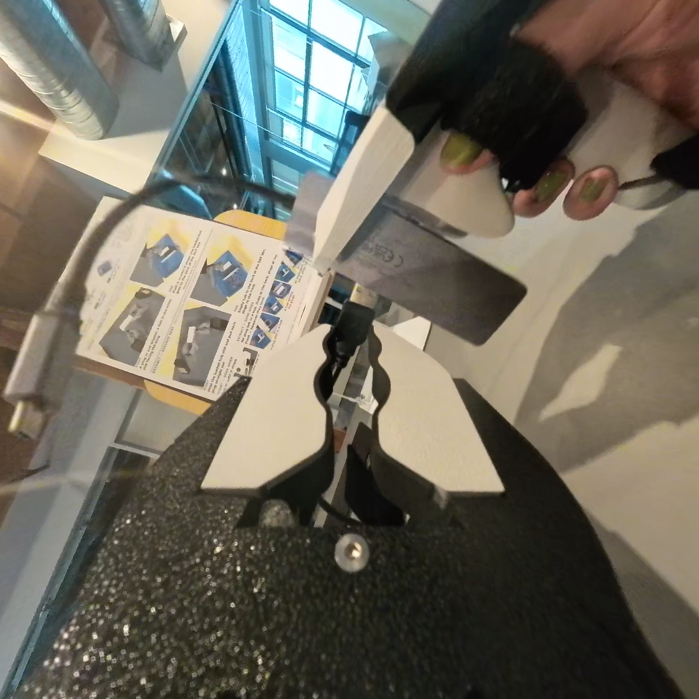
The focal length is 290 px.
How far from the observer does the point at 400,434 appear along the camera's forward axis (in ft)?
0.249

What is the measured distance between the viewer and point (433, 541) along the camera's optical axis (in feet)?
0.168

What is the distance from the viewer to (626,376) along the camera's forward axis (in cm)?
15.4

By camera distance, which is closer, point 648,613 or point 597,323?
point 648,613

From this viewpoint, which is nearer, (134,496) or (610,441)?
(134,496)

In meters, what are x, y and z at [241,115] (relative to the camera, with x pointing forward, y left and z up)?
(4.223, 1.549, 3.368)

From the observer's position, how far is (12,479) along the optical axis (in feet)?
9.602

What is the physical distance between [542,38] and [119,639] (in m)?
0.153

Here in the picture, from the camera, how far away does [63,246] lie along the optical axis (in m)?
2.826

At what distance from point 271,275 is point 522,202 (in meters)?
0.408

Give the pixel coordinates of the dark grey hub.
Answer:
(446,287)

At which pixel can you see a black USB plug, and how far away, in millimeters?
(352, 321), 132 millimeters

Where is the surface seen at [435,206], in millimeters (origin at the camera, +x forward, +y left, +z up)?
(104, -30, 51)

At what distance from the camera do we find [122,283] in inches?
19.57

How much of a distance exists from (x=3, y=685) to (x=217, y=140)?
22.934 ft

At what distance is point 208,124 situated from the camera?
4052 millimetres

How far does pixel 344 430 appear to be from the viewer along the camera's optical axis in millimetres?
3056

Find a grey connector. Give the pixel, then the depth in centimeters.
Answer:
[34, 359], 10.8 centimeters

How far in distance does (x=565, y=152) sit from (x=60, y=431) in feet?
15.317

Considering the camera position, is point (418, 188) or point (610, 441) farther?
point (610, 441)
